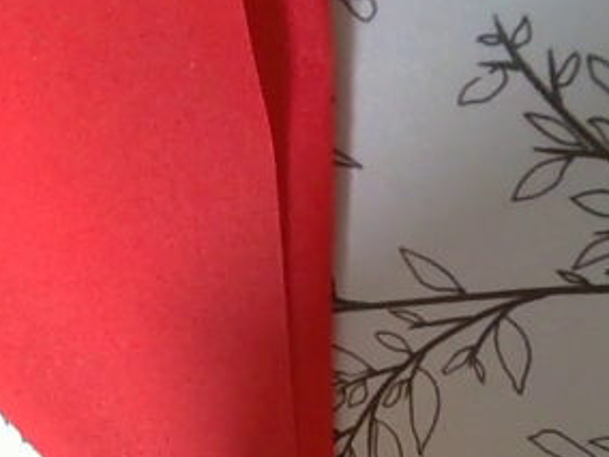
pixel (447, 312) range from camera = 7.3 centimeters.
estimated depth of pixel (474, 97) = 6.6 centimeters.
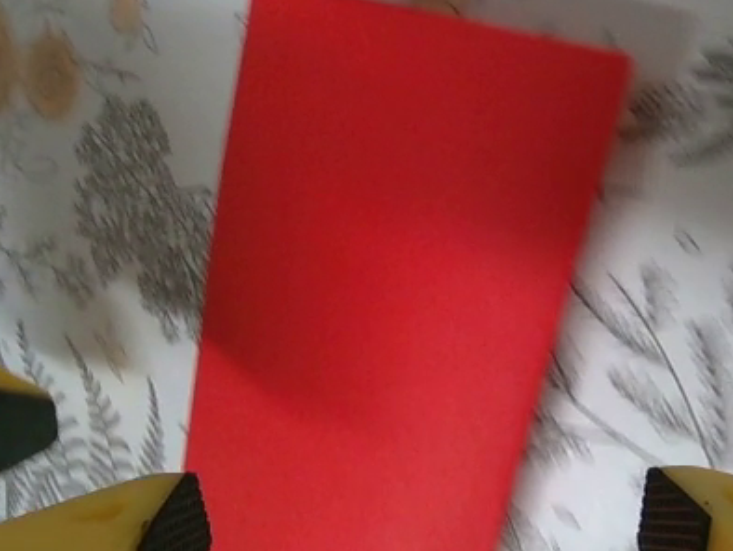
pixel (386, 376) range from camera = 16.3 centimeters.
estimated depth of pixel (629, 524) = 13.8 centimeters.
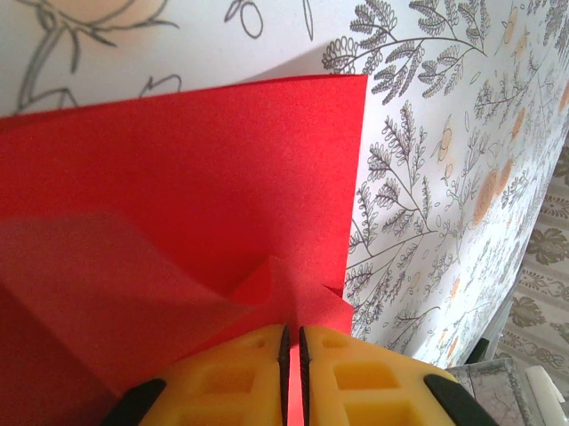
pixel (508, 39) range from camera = 16.1 centimeters.
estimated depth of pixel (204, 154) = 5.9 centimeters.
